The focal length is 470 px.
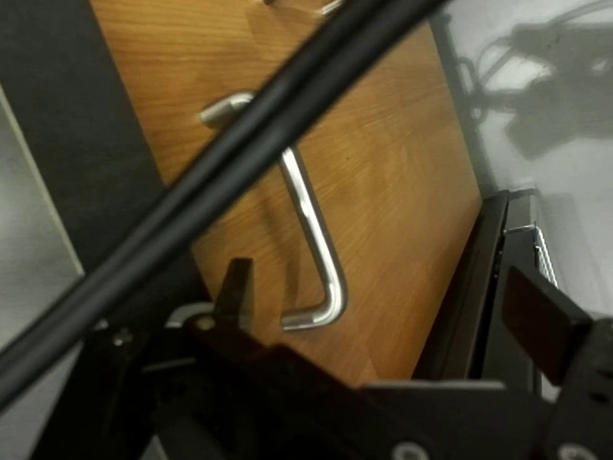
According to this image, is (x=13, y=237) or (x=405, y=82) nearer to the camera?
(x=13, y=237)

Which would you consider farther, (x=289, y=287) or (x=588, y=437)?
(x=289, y=287)

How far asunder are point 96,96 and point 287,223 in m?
0.113

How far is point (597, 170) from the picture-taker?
851 millimetres

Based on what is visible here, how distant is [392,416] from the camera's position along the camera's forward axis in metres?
0.077

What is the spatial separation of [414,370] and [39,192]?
1.048 ft

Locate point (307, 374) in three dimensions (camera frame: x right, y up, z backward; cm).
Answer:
(0.0, -2.8, -9.0)

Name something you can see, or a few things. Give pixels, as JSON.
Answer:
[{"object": "black cable", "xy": [191, 204]}]

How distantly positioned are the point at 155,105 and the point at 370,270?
20.3 cm

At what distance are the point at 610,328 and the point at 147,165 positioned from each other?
13.1 centimetres

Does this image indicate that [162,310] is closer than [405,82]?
Yes

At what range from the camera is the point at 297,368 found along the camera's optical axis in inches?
3.60

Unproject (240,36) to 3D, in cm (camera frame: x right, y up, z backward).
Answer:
(-3.3, 9.7, -23.5)

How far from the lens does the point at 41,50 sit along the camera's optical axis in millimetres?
116

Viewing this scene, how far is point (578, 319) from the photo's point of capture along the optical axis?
4.99 inches

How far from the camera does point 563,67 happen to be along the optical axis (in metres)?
0.829

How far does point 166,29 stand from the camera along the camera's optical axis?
18.8cm

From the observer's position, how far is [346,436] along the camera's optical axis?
0.072 metres
